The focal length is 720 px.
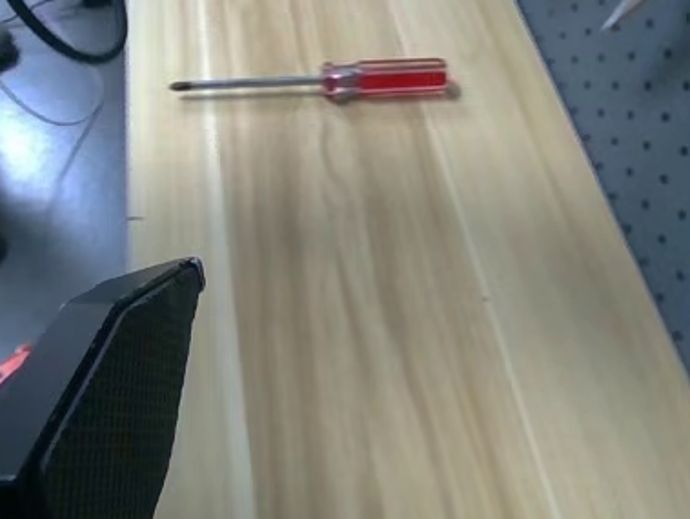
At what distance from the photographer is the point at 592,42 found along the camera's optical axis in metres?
0.436

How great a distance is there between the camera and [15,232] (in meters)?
1.123

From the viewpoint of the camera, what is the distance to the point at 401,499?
0.335 meters

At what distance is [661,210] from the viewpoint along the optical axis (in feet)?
1.264

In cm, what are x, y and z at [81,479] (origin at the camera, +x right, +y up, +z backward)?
(-2.4, -2.0, -6.9)

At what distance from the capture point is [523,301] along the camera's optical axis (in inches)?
15.60

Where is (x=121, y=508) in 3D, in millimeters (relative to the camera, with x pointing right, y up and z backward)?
(-23, -26, -77)

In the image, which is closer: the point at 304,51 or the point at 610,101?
the point at 610,101

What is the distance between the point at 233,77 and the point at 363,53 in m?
0.092

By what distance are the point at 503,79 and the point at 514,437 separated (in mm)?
256

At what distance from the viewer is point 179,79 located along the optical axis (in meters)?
0.464

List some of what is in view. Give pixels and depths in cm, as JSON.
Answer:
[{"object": "screwdriver", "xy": [332, 81], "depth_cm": 45.6}]

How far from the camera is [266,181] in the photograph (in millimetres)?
425

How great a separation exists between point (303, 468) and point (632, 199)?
242mm

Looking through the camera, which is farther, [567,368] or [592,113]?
[592,113]

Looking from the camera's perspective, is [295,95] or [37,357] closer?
[37,357]

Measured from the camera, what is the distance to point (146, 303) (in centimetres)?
8.5

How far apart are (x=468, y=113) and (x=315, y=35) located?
4.86 inches
